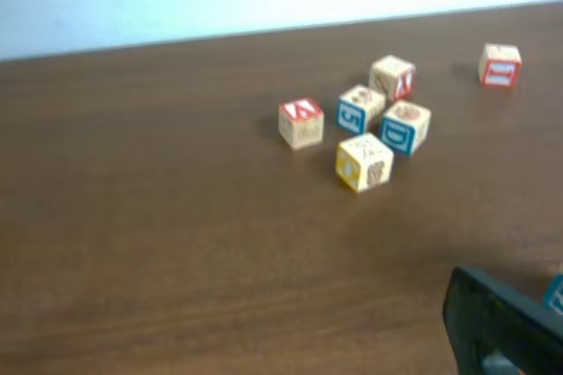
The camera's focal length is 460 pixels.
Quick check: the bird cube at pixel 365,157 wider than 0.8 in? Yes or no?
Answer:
yes
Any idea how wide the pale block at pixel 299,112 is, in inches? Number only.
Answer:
1.6
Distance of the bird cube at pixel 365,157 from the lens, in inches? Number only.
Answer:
13.7
